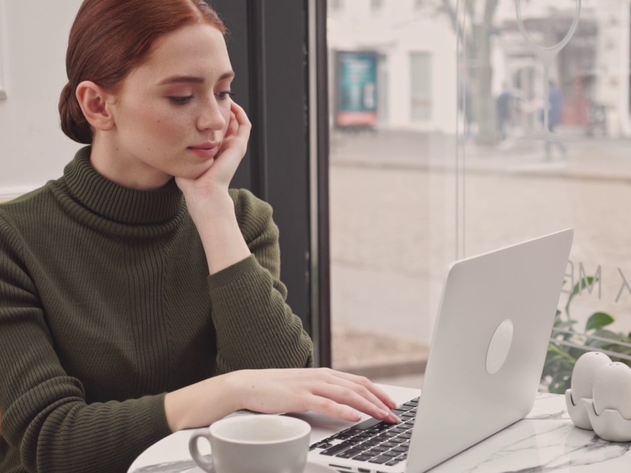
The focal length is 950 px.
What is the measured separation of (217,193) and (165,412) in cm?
40

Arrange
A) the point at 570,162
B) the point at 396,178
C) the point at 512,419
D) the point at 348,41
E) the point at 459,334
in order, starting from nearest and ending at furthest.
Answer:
the point at 459,334
the point at 512,419
the point at 570,162
the point at 348,41
the point at 396,178

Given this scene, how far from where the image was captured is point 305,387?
120 centimetres

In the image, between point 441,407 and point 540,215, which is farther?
point 540,215

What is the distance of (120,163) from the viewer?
1.52m

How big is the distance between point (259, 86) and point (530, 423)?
4.64ft

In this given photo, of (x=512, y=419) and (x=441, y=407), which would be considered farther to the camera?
(x=512, y=419)

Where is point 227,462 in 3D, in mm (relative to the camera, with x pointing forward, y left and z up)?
(901, 83, -213)

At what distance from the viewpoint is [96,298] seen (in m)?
1.47

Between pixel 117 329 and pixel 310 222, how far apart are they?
1137mm

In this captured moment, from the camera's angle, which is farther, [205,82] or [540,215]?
[540,215]

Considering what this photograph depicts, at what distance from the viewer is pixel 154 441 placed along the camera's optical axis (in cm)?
126

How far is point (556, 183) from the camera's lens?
2335 millimetres

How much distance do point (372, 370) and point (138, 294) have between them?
301 centimetres

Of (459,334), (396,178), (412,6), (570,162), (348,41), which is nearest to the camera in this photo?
(459,334)

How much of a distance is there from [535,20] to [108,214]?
3.62 feet

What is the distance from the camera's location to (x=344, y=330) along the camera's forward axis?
17.3 ft

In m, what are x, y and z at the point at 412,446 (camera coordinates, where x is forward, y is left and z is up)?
(1.00, -0.10, -0.22)

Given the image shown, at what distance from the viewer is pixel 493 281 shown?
1037mm

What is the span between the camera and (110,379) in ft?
4.79

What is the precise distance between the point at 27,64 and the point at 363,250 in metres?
4.60

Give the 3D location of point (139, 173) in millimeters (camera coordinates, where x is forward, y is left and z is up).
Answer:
(1518, 280, 101)

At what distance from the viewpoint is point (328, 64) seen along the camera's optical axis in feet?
8.37
